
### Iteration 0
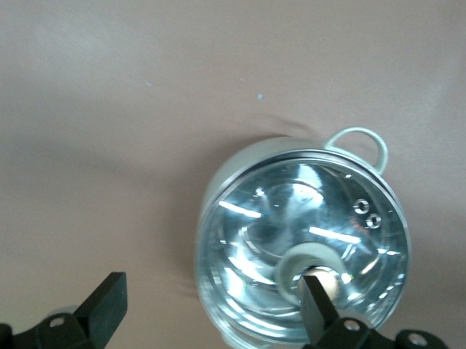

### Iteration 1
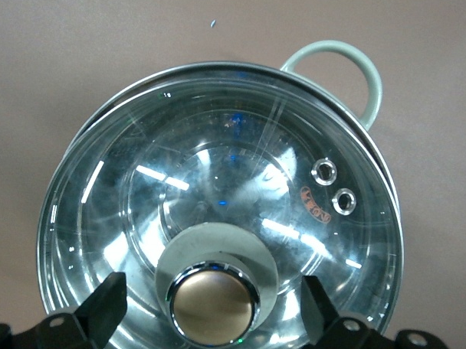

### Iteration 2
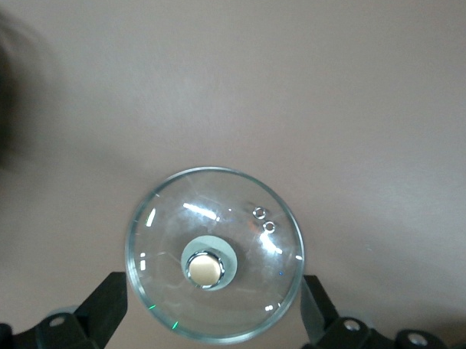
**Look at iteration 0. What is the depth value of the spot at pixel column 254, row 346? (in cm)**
36.4 centimetres

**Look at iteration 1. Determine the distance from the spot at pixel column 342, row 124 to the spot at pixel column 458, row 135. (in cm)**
21.7 centimetres


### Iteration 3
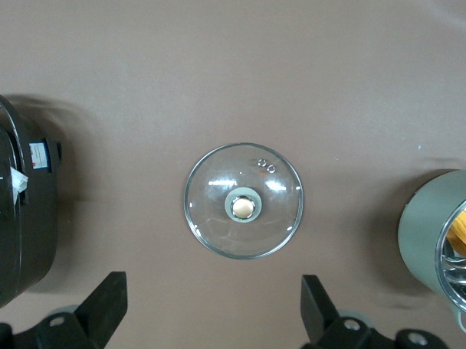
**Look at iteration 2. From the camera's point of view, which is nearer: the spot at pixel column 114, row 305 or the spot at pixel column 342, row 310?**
The spot at pixel column 114, row 305

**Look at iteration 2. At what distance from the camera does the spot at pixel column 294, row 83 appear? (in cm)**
38.2 centimetres

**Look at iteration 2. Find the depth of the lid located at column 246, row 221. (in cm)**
39.6 centimetres

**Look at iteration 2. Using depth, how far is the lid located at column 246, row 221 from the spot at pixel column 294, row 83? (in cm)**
19.0 centimetres

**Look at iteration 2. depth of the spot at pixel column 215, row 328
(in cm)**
40.7 centimetres

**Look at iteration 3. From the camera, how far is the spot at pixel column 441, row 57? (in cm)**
56.0 centimetres

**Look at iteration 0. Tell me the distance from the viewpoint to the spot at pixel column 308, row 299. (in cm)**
13.6 centimetres

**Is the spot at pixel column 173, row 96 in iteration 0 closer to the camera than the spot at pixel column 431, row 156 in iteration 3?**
Yes

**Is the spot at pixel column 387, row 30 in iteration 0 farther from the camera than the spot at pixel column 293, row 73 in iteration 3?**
No

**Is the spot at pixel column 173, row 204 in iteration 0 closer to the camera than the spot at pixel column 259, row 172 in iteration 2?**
No

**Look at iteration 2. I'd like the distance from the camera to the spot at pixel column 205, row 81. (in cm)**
39.2 centimetres

